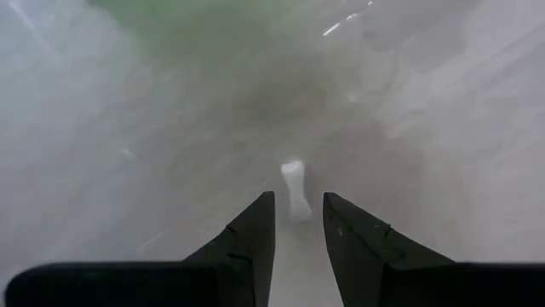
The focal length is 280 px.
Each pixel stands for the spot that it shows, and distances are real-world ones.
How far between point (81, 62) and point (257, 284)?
0.113m

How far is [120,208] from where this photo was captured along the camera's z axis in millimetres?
121

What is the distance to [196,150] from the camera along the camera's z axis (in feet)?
0.385

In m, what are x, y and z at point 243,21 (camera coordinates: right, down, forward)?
(-0.013, -0.054, 0.110)

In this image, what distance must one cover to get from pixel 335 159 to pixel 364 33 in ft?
0.171

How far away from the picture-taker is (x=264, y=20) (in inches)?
4.31

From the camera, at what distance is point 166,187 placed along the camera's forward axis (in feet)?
0.393

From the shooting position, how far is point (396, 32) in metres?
0.110

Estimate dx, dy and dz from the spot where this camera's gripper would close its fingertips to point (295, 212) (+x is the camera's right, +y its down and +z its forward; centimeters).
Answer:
(-0.1, 0.6, 1.1)

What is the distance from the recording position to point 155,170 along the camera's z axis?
0.119 meters

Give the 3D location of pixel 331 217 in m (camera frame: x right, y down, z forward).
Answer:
(0.019, 0.020, 0.092)

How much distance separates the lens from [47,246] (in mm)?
124

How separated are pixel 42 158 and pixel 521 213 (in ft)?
0.692

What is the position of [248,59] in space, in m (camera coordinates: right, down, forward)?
(-0.011, -0.039, 0.112)

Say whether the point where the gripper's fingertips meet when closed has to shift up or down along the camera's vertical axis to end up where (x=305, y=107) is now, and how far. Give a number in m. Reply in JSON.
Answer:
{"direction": "up", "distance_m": 0.039}

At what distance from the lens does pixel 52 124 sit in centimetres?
11.6

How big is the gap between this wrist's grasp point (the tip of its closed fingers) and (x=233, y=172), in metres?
0.032

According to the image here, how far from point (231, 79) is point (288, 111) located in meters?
0.027

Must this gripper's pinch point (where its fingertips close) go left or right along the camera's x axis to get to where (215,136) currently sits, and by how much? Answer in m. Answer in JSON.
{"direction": "left", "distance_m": 0.035}

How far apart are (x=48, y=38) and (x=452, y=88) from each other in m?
0.166

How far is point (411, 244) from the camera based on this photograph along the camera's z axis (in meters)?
0.066

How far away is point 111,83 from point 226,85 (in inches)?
1.87
